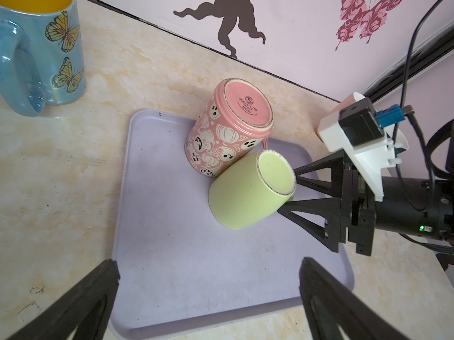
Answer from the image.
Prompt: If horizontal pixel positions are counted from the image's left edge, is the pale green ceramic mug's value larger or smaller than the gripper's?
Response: Larger.

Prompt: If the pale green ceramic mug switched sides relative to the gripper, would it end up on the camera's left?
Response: Yes.

